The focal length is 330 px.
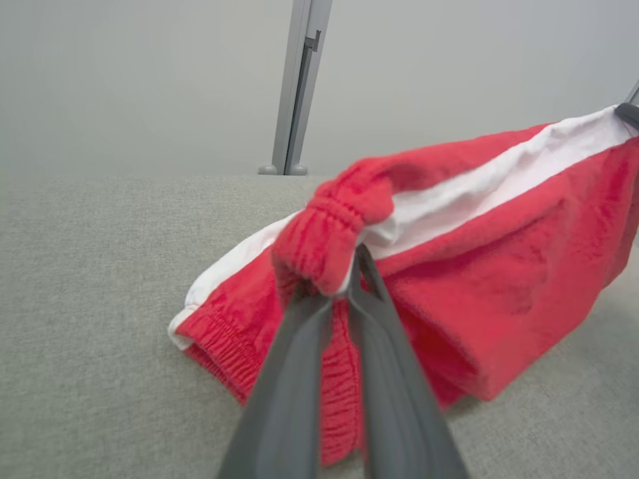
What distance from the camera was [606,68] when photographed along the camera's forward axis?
2.605ft

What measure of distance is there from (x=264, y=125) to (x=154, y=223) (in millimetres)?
405

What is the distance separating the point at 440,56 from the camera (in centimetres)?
64.2

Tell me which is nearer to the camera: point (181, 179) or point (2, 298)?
point (2, 298)

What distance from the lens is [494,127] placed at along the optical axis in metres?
0.807

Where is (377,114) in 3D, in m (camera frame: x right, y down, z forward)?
(0.124, -0.269, 0.682)

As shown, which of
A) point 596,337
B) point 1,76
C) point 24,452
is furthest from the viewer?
point 1,76

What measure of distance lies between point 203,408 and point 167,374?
27 mm

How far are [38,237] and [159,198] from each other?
0.303 ft

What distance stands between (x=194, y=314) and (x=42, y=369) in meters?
0.074

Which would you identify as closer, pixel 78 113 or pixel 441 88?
pixel 78 113

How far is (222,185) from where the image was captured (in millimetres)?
345

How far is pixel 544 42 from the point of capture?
0.687 m

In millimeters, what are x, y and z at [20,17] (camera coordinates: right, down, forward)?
(-392, -291, 421)

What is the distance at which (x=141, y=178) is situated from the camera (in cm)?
33.7

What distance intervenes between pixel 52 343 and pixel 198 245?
103mm

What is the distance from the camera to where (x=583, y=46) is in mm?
724

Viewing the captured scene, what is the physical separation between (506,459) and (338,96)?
617 millimetres

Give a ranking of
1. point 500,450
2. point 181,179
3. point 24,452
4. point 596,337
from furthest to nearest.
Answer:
point 181,179
point 596,337
point 500,450
point 24,452

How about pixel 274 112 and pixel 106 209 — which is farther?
pixel 274 112

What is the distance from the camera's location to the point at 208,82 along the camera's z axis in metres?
0.543

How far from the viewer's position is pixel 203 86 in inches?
21.41

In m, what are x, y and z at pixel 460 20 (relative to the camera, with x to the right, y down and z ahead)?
(0.279, -0.438, 0.604)
